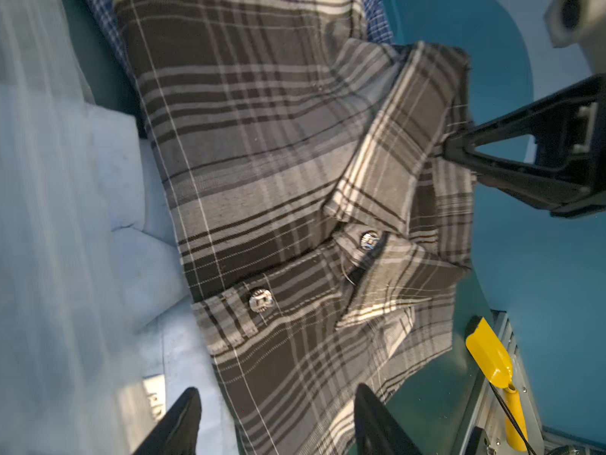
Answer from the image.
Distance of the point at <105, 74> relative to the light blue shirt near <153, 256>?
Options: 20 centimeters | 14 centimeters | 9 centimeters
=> 9 centimeters
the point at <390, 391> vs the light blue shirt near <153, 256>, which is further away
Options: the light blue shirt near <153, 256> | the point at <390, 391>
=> the point at <390, 391>
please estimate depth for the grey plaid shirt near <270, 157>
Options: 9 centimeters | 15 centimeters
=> 15 centimeters
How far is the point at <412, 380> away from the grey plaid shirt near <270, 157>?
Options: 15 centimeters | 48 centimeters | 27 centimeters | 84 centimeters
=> 27 centimeters
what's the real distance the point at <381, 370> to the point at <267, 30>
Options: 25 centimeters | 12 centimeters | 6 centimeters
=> 25 centimeters
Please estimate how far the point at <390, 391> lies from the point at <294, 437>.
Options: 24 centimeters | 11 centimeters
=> 11 centimeters
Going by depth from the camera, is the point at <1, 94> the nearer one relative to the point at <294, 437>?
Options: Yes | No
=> Yes
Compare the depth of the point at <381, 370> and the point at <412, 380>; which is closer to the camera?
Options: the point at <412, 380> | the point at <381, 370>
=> the point at <381, 370>
